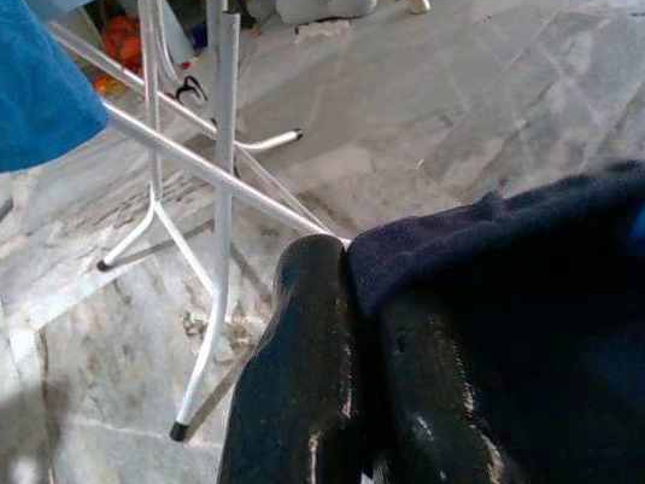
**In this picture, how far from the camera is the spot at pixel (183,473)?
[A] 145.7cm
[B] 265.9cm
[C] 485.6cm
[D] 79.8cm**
D

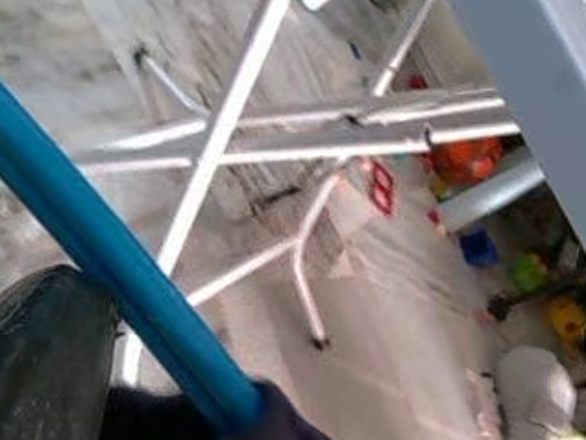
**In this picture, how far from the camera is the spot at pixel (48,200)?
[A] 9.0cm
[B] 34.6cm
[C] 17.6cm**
A

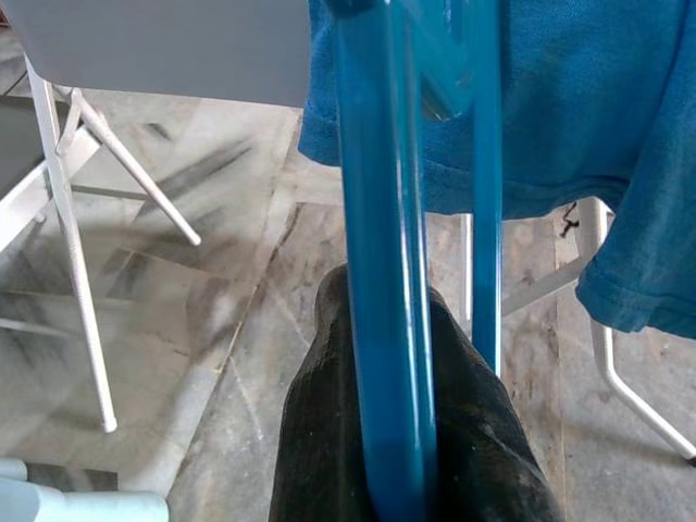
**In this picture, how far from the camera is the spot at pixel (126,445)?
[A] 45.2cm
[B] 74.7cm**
B

